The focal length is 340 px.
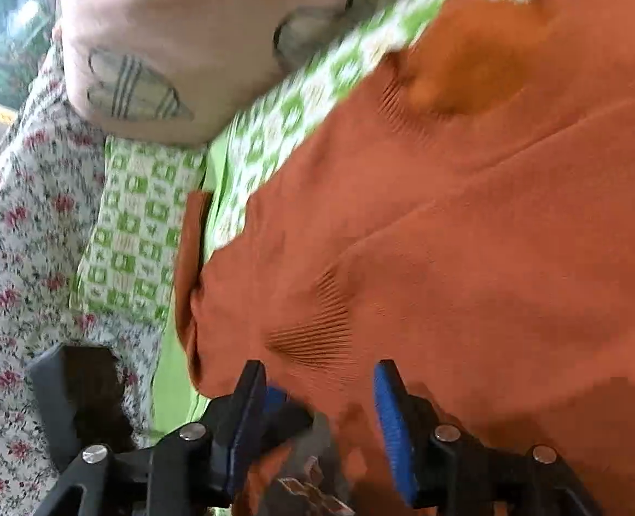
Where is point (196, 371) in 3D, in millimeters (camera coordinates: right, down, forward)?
(-151, 138, 383)

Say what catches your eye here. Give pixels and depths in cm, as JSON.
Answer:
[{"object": "green-and-white patterned sheet", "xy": [141, 228], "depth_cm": 53.3}]

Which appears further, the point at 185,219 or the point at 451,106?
the point at 185,219

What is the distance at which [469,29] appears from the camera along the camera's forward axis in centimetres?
14.4

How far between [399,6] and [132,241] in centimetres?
53.1

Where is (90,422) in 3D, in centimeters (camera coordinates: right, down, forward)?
(-10.3, 7.1, 11.3)

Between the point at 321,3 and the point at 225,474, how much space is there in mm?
326

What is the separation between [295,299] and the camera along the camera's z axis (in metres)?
0.255

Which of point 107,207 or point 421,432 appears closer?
point 421,432

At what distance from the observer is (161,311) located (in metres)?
0.561

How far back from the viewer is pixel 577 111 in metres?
0.107

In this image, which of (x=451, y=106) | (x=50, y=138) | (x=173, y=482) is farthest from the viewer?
(x=50, y=138)

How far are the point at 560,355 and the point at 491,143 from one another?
0.106m

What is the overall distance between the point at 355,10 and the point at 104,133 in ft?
1.724

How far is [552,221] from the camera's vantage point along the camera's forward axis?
115 millimetres

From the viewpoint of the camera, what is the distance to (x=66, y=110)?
0.466 meters

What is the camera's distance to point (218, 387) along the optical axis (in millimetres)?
315

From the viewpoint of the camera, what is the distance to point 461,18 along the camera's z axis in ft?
0.482
